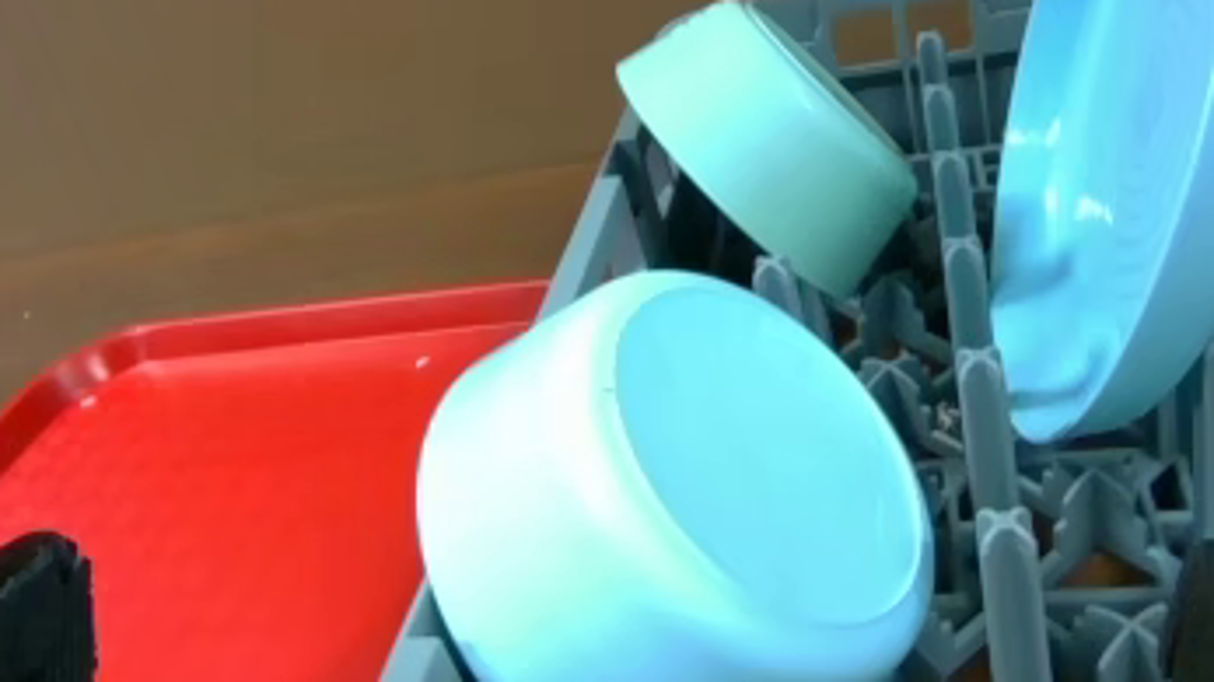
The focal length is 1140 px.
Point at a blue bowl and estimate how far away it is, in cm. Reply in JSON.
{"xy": [694, 529], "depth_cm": 21.0}
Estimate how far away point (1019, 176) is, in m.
0.381
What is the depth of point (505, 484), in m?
0.223
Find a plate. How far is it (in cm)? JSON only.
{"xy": [1149, 75], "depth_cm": 33.3}
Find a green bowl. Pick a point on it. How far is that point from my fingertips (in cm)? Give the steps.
Where the fingertips would meet: at (626, 592), depth ≈ 9.5 cm
Green bowl: at (771, 138), depth ≈ 35.9 cm
Ahead = object depth − fingertip depth = 35.9 − 9.5 = 26.4 cm
Right of the fingertips ≈ 4.5 cm
Down from the fingertips ≈ -4.7 cm
Total distance = √(ahead² + right² + down²) = √(26.4² + 4.5² + (-4.7)²) = 27.2 cm
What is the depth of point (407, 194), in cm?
66.7
